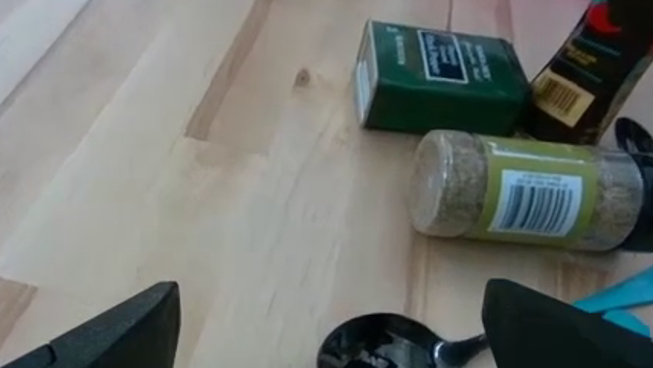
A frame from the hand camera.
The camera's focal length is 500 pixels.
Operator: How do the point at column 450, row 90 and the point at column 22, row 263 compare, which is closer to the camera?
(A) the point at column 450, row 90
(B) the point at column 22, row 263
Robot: (B)
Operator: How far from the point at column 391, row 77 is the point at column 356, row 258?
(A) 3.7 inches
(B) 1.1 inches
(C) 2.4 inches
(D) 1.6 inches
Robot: (A)
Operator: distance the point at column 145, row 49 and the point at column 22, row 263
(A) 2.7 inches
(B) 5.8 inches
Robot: (B)
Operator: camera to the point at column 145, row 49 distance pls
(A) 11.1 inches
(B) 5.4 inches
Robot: (A)
